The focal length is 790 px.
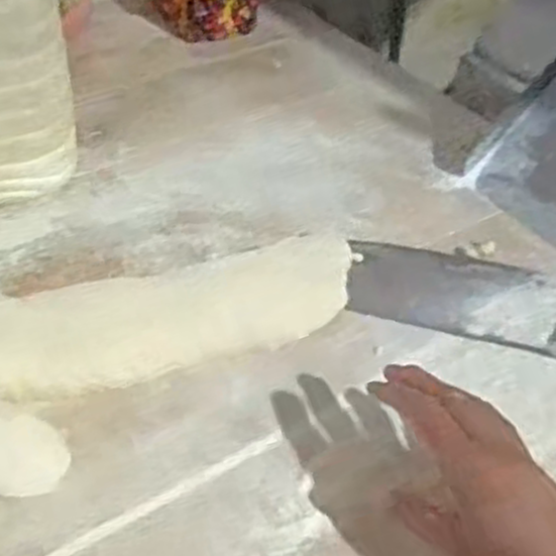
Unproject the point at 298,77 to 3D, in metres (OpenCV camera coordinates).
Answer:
(0.023, -0.236, 0.925)

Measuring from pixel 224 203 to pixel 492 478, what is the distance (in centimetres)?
37.8

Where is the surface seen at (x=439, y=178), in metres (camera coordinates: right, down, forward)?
(0.157, -0.099, 0.795)

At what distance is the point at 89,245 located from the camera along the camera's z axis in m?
0.698

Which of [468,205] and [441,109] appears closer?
[468,205]

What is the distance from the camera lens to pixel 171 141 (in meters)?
0.821

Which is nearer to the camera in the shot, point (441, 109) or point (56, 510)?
point (56, 510)

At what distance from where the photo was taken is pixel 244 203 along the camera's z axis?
758mm

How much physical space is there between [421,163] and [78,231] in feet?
1.140

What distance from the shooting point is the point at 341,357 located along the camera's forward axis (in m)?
0.628

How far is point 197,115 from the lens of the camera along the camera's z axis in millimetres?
855

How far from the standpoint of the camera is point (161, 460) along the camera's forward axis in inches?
21.59

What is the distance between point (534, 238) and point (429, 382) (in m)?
0.291

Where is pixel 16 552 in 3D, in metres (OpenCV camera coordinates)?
(-0.164, 0.172, 0.495)

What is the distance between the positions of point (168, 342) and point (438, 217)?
29.9 cm

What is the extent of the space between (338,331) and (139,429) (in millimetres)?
179

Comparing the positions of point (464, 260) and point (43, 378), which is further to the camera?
point (464, 260)

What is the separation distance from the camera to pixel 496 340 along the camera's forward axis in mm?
635

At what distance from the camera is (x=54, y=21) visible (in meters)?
0.654

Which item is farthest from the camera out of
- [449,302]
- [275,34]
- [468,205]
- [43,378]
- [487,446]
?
[275,34]

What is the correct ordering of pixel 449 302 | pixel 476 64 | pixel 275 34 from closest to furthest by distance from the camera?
1. pixel 449 302
2. pixel 476 64
3. pixel 275 34

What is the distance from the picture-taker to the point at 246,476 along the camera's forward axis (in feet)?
1.790

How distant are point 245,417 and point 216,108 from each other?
15.99 inches
